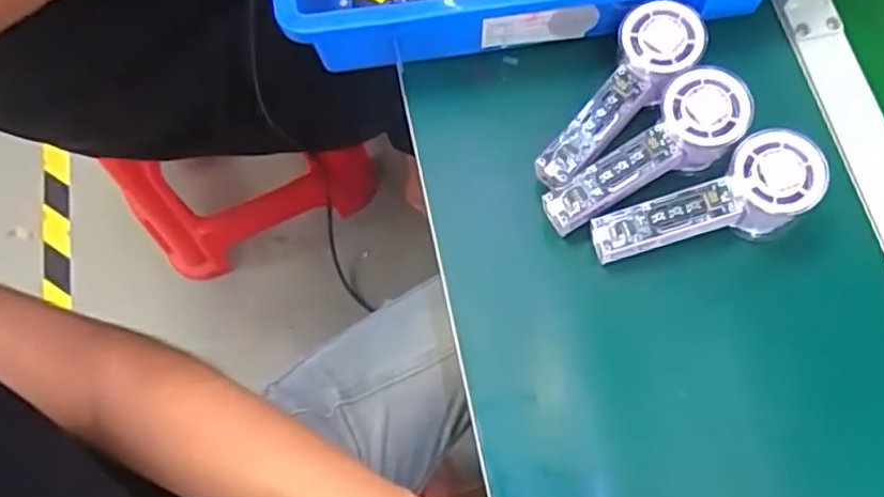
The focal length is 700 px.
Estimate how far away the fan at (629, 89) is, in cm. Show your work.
Edges: (534, 172), (697, 14)
Real size ≈ 15.8 cm
Apparent size = √((697 − 534)² + (172 − 14)²) = 227 px
Depth = focal length × real size / apparent size = 700 × 15.8 / 227 = 48.7 cm
